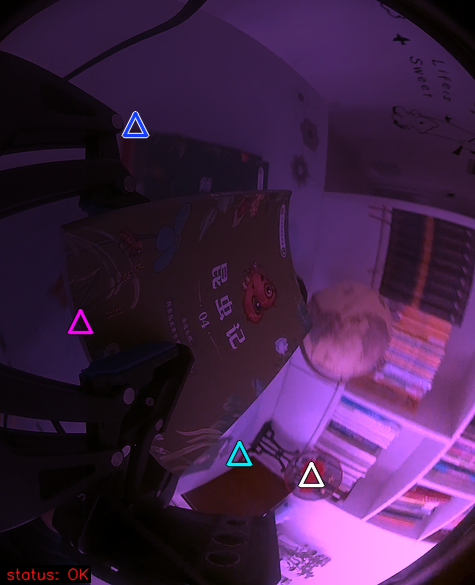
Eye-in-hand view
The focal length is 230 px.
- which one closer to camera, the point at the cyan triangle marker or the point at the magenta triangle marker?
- In the comparison between the point at the cyan triangle marker and the point at the magenta triangle marker, the closer to the camera is the point at the magenta triangle marker.
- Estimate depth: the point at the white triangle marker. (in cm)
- In this image, the depth of the point at the white triangle marker is roughly 51.5 cm.
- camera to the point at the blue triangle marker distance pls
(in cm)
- The camera sees the point at the blue triangle marker at a depth of 20.7 cm.
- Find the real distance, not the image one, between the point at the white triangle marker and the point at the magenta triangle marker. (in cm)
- The Euclidean distance from the point at the white triangle marker to the point at the magenta triangle marker measures 80.4 cm.
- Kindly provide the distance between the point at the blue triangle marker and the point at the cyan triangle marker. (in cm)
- From the point at the blue triangle marker to the point at the cyan triangle marker it is 92.5 cm.
